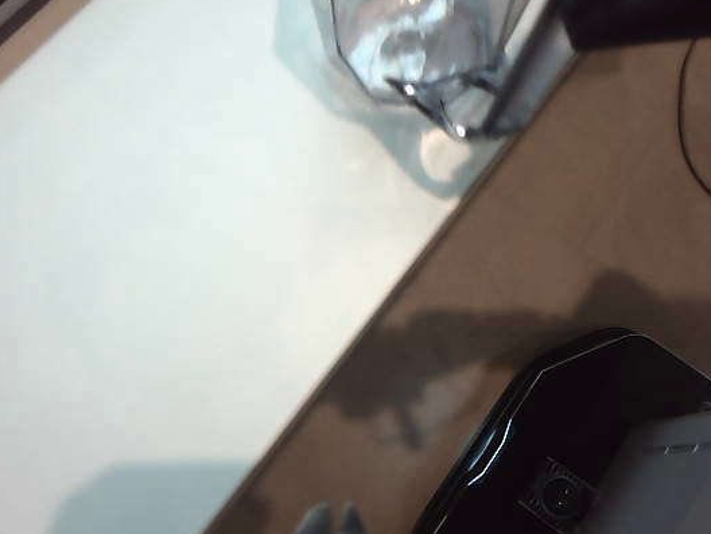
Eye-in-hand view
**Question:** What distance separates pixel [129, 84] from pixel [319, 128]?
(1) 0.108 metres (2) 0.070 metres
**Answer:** 2

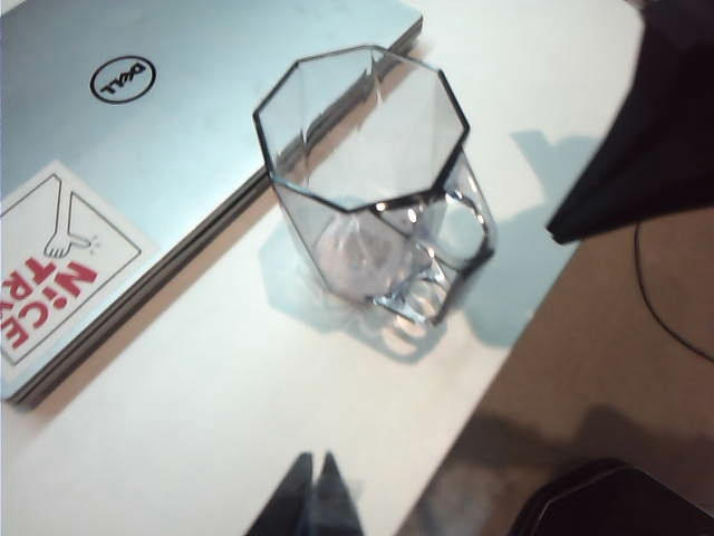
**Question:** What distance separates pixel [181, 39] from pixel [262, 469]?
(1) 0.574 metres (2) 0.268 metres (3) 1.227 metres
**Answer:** 2

